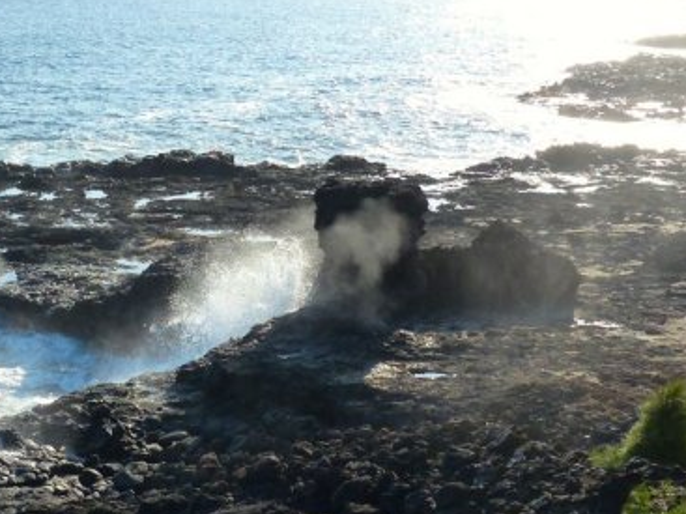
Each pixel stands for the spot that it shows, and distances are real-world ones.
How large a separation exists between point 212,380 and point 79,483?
451 cm

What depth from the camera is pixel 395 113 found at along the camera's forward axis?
77.2 m

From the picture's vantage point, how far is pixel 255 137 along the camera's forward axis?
2601 inches

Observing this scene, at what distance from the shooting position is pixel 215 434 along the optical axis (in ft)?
79.0

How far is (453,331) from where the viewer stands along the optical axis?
2885 centimetres

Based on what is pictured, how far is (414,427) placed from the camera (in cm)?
2323

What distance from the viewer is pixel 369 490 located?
20.5 m

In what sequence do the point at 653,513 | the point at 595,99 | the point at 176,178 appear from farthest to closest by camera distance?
1. the point at 595,99
2. the point at 176,178
3. the point at 653,513

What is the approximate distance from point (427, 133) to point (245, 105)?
49.3ft

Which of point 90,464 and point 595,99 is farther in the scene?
point 595,99

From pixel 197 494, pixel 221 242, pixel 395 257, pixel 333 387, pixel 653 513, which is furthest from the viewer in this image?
pixel 221 242

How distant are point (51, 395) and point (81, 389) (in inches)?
47.5

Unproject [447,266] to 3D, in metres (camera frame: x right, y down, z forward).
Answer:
(2.46, 0.23, 30.92)

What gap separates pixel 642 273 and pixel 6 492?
750 inches

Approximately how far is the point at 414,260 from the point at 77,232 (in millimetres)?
13482

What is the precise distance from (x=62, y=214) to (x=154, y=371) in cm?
1467

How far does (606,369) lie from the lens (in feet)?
84.9

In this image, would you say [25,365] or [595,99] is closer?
[25,365]

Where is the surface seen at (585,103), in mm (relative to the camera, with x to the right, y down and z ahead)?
(14368, -9107, 78697)

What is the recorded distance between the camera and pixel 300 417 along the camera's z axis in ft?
79.3

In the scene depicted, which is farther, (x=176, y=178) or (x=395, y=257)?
(x=176, y=178)

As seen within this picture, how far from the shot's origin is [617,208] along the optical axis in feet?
142

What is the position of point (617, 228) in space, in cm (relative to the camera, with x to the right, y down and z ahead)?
(836, -85, 4044)
